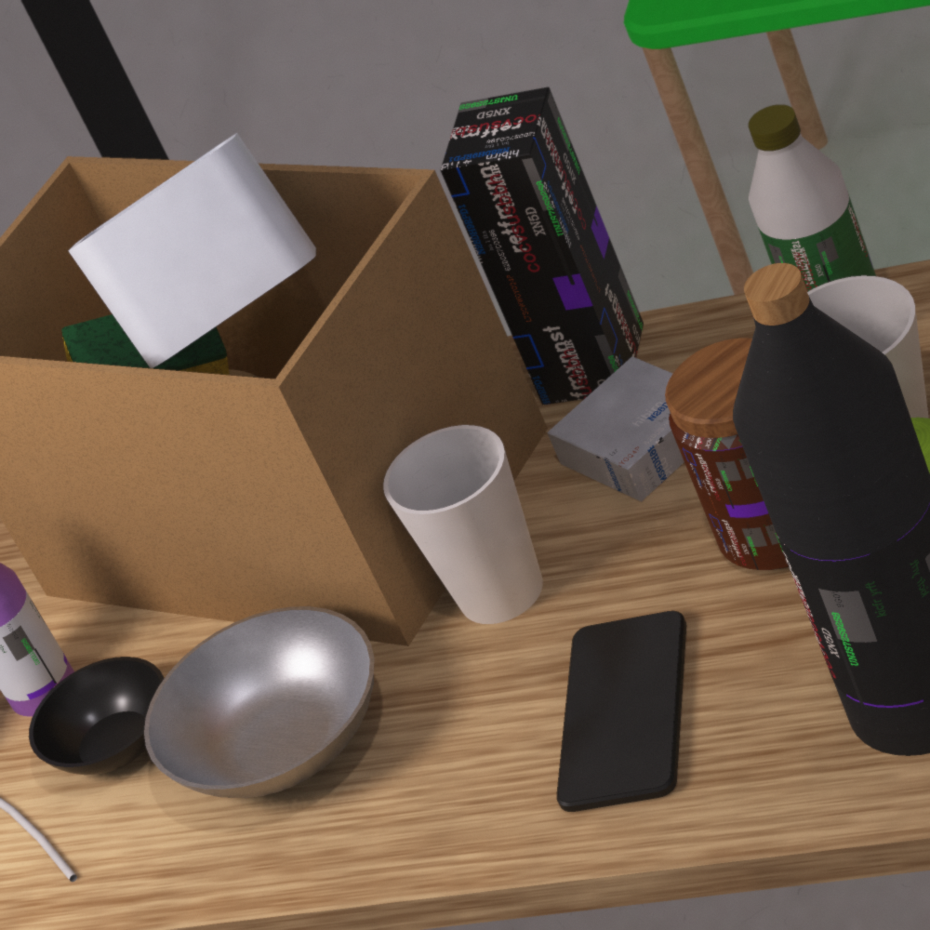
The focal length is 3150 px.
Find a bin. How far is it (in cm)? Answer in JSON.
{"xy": [193, 251], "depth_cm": 191.9}
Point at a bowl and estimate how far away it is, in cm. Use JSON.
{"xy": [96, 716], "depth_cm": 201.5}
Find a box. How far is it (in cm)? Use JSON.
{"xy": [621, 431], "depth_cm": 200.8}
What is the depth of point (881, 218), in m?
3.623
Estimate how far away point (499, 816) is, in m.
1.832
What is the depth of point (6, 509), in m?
2.081
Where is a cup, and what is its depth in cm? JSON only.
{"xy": [468, 520], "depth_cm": 189.2}
